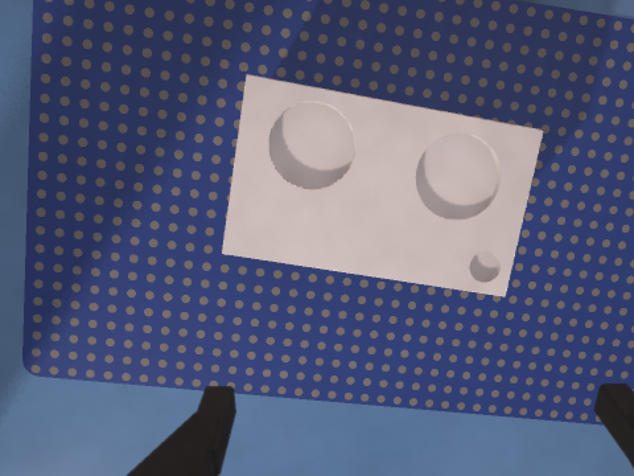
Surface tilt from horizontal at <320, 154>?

approximately 0 deg

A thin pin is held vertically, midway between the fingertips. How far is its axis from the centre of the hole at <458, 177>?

approximately 2.6 in

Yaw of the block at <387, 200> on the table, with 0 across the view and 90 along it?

approximately 9 deg

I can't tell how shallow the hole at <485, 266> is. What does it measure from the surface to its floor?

approximately 0.2 in

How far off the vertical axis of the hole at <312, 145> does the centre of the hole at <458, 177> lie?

approximately 2.8 in

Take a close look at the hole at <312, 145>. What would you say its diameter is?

approximately 1.6 in

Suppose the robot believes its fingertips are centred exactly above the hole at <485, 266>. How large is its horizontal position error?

approximately 2.6 in

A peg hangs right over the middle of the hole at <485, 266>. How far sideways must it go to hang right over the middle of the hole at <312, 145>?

approximately 4.1 in

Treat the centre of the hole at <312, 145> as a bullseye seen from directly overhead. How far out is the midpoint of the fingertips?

approximately 2.4 in

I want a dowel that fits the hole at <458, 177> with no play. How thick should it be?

approximately 1.7 in

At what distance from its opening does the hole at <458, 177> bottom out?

approximately 0.2 in

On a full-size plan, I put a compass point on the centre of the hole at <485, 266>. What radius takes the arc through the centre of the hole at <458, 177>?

approximately 1.9 in

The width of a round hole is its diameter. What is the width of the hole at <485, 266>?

approximately 0.6 in

